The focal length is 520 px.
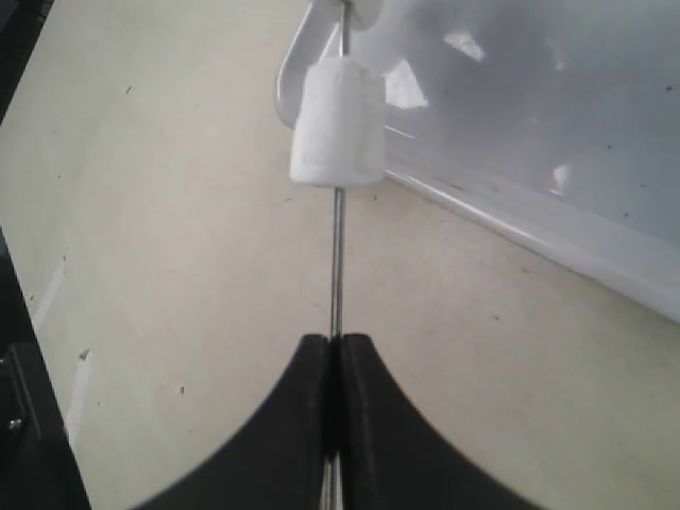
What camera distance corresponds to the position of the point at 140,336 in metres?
0.34

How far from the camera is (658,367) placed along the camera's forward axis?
14.6cm

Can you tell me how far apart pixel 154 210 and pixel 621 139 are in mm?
302

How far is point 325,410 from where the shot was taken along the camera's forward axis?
91 millimetres

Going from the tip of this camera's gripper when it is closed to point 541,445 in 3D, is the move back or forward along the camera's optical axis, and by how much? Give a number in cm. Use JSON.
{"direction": "forward", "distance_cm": 4.2}

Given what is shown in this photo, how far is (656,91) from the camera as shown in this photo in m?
0.16

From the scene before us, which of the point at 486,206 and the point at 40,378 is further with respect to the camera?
the point at 40,378

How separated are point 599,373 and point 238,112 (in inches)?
9.80

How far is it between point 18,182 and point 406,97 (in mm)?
567

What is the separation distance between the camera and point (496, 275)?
7.26 inches

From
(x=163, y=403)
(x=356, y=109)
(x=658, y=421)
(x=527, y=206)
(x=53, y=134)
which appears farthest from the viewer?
(x=53, y=134)

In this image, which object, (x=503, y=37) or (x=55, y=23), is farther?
(x=55, y=23)

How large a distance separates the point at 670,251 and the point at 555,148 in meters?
0.05

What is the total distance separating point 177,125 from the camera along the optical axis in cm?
37.8

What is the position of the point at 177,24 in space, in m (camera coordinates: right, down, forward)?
(-0.127, -0.165, 0.418)

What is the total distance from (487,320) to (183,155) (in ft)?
0.83

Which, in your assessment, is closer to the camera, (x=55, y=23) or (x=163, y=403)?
(x=163, y=403)

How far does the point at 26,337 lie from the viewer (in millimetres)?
473

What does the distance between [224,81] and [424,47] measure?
0.16 meters

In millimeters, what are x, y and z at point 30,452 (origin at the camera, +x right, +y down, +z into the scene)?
(-222, 158, 381)

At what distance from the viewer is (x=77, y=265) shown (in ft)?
1.46

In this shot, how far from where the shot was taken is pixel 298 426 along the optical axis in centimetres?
7.9

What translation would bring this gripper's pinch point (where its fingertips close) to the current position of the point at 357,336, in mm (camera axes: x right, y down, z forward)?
(5, -9, -4)

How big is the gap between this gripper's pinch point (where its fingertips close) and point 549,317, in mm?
84

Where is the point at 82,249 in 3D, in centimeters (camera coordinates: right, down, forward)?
(-21.6, 1.3, 44.4)

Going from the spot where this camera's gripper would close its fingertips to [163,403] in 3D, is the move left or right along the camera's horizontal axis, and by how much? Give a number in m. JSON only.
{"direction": "left", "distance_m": 0.102}

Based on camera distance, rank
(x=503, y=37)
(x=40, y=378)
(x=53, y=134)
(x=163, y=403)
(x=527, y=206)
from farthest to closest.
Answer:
(x=53, y=134) > (x=40, y=378) > (x=163, y=403) > (x=503, y=37) > (x=527, y=206)
